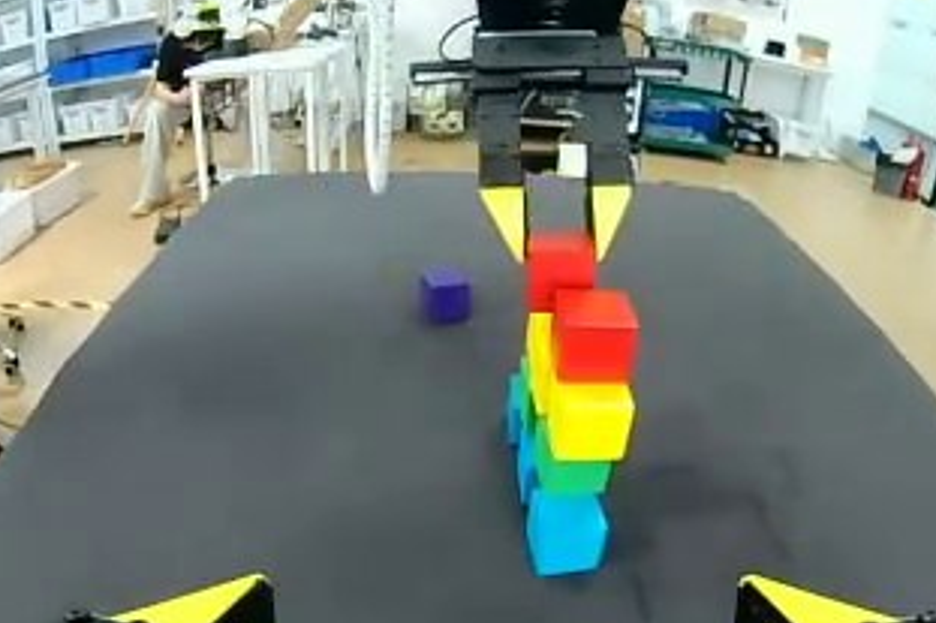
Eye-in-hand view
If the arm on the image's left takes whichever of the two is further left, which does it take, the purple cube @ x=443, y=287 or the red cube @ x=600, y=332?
The purple cube
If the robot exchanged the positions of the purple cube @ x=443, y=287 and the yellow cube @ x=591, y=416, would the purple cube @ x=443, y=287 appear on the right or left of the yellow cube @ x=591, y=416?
Right
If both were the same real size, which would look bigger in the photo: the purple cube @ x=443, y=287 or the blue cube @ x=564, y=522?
The blue cube
